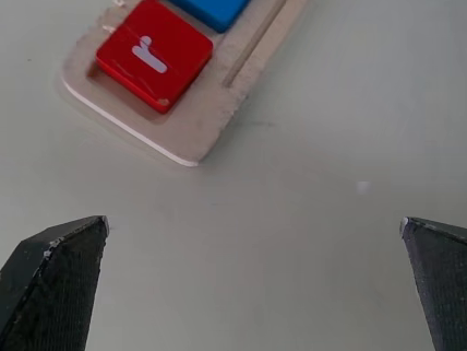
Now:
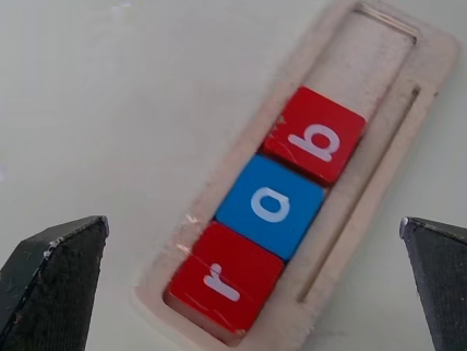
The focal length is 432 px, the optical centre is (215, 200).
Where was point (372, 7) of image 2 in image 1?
out of view
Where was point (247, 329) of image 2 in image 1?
[171, 103]
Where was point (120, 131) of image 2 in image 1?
out of view
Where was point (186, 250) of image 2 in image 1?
[112, 28]
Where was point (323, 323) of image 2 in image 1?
[247, 110]
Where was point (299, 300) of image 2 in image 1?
[225, 85]
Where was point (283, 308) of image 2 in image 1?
[208, 90]
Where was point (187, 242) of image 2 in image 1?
[113, 21]
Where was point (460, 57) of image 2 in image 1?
out of view
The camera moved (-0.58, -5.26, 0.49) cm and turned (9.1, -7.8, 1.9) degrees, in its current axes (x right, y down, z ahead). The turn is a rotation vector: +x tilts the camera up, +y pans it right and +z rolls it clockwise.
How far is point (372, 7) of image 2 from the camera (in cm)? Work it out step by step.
Match in image 1: out of view, so can't triangulate
Estimated depth ≈ 19.4 cm
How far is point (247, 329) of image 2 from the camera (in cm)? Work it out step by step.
Match in image 1: (171, 103)
Lens distortion: small
Corrected for the turn = (171, 103) rotated by (-9.1, 7.8, -1.9) degrees = (228, 174)
Shift in y = 174 - 329 = -155 px
Pixels from centre = 174 - 200 = -26 px
Depth = (focal length × move down - pixels from centre × move ahead) / shift = (432 × (-5.26) - (-26) × 0.49) / (-155) = (-2272.32 - (-12.74)) / (-155) = -2259.58 / (-155) = 14.6 cm
